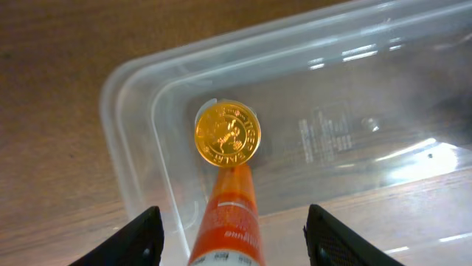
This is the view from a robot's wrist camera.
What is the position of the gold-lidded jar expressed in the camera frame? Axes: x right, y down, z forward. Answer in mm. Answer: (-6, -4, 137)
